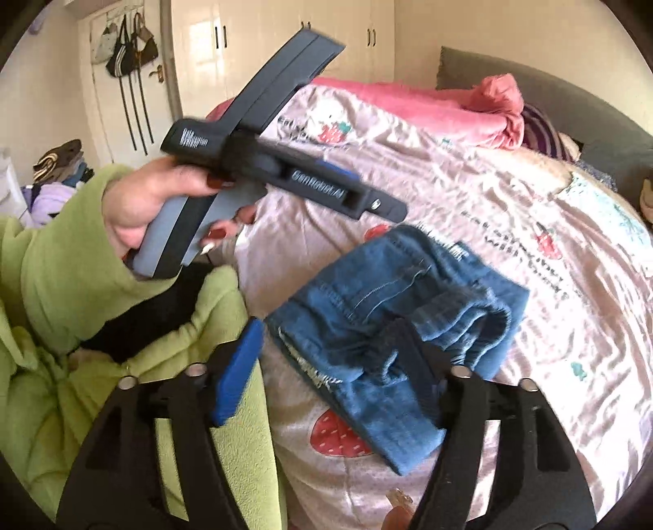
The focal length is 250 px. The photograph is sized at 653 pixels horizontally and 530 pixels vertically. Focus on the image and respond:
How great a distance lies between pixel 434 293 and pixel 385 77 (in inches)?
120.65

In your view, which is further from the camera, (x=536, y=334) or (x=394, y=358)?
(x=536, y=334)

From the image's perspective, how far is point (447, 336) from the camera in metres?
0.16

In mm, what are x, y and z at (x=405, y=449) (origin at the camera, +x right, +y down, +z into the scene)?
(57, 135, 136)

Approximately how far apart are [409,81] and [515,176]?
246.0 cm

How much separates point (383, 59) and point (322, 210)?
9.463 feet

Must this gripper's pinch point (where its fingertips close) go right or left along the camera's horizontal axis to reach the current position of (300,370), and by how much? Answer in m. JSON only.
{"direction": "left", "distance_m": 0.024}

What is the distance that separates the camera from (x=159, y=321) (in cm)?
21.8

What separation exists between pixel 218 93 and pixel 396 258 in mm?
2200

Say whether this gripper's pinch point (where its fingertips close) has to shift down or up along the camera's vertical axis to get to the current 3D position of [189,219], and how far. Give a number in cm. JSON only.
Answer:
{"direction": "up", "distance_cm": 6.4}

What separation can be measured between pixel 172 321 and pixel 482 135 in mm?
1085

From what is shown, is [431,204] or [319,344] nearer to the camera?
[319,344]

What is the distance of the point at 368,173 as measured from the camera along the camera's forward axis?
47.4 centimetres

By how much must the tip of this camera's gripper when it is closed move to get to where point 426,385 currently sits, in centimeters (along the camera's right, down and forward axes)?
(3.3, 0.6, -5.6)

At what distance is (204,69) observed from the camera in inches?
56.31

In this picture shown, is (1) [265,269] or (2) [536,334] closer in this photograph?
(2) [536,334]

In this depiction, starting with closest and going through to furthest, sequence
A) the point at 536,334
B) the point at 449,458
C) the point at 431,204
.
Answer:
1. the point at 449,458
2. the point at 536,334
3. the point at 431,204

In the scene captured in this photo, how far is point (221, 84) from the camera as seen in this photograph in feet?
5.23

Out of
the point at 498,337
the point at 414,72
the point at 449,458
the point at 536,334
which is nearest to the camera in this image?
the point at 449,458

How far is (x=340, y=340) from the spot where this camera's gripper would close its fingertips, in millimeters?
67

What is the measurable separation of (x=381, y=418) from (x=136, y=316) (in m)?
0.26

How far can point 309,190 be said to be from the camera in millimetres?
128

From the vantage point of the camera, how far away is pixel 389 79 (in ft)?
7.63

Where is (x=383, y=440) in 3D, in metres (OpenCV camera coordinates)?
(0.042, 0.129, 0.143)

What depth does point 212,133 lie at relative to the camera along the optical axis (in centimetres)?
11.0

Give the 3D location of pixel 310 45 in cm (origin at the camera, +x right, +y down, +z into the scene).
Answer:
(-0.8, -12.1, 10.2)

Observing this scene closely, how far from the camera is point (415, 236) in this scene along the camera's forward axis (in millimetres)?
261
